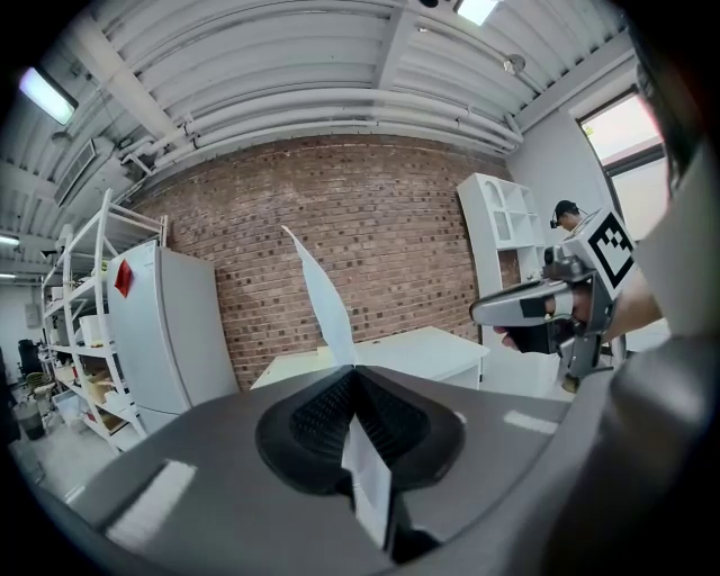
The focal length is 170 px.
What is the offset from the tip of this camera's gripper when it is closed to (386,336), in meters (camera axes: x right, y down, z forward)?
(0.210, 0.340, 1.134)

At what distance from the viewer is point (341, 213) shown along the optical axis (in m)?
1.243

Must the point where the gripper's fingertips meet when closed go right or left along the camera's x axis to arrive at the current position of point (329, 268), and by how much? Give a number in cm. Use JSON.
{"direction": "left", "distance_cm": 21.5}

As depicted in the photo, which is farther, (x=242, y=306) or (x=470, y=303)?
(x=470, y=303)

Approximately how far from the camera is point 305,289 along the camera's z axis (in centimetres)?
118.4

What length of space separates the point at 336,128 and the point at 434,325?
196.5cm

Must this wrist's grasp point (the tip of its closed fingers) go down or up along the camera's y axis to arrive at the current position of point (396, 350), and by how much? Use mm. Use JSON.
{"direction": "down", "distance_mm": 349}

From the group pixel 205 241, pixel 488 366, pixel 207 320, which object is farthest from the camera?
pixel 488 366

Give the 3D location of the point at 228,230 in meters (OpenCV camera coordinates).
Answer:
(-0.996, -0.427, 1.099)

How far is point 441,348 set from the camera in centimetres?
89.4

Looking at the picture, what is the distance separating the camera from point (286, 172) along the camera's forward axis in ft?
3.879

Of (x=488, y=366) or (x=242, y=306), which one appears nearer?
(x=242, y=306)

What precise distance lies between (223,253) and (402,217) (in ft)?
4.748

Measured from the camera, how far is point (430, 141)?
143.8 cm

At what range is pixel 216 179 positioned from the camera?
107.9 cm

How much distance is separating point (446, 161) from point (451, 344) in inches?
70.93

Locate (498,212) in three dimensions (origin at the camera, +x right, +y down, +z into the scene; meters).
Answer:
(1.212, -0.627, 1.142)

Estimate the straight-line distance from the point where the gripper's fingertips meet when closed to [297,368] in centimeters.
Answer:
99.4

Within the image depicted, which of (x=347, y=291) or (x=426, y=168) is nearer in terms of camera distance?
(x=347, y=291)

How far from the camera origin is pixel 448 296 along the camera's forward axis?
137.2cm

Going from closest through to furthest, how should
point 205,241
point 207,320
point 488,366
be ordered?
point 207,320 → point 205,241 → point 488,366

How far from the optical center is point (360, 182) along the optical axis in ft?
4.194

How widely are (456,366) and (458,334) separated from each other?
82.6 cm

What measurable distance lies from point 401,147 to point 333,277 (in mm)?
1424

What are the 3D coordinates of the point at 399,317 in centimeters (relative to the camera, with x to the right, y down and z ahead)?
(33.1, 25.7, 129.2)

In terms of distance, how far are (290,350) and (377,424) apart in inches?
49.17

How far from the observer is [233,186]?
3.630 ft
